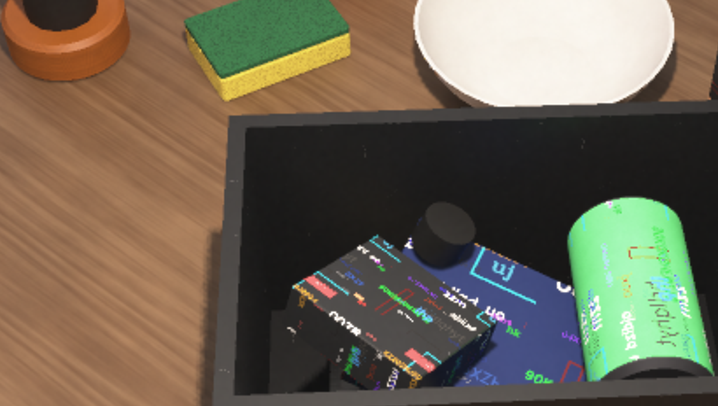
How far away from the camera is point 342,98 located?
1.106 metres

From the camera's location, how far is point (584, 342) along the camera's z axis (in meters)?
0.803

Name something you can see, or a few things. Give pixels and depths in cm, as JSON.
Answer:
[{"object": "can", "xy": [636, 293], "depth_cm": 78.8}, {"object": "sponge", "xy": [267, 37], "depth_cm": 110.9}]

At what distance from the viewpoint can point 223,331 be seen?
0.757m

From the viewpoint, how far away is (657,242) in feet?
2.671

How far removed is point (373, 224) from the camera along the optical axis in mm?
914

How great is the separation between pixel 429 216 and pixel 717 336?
218 millimetres

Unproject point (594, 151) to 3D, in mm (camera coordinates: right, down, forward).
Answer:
(136, -30, 868)

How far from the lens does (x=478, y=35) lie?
44.57 inches

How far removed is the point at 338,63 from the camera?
1131mm

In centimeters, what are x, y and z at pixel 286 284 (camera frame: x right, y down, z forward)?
(-4.5, 5.1, 95.6)

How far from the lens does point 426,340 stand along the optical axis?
78.6 centimetres
